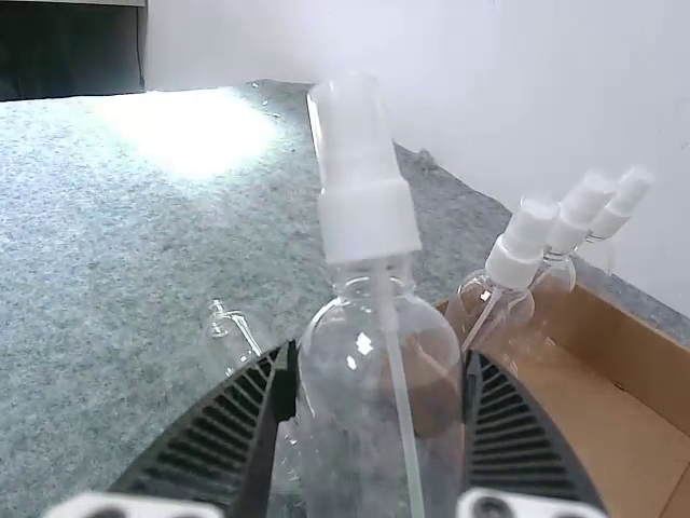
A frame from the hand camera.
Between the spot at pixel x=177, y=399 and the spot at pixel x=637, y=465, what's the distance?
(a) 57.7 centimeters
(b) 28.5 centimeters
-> b
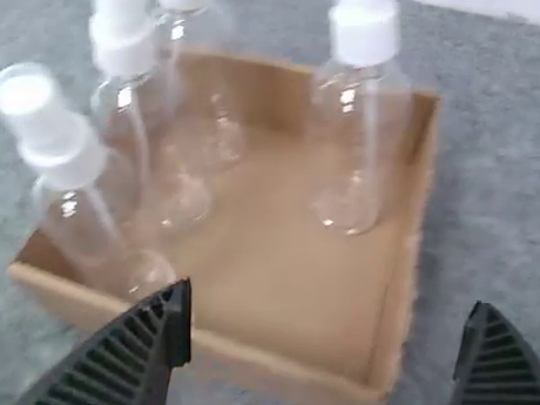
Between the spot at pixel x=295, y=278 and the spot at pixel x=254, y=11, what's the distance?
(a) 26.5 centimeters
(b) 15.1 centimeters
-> a
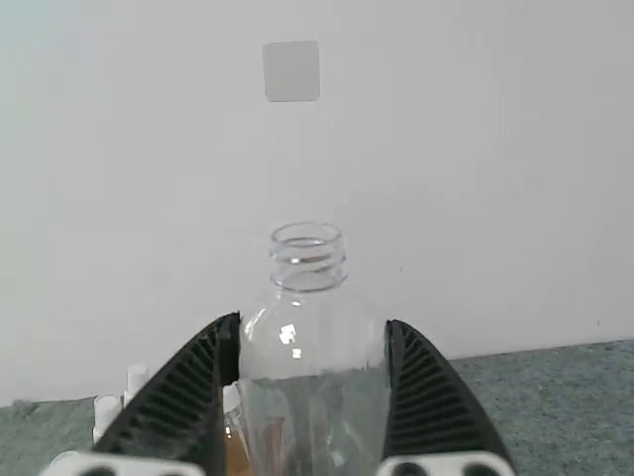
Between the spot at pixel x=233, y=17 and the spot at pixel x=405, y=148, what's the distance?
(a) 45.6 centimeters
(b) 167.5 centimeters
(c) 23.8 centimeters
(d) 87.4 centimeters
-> c
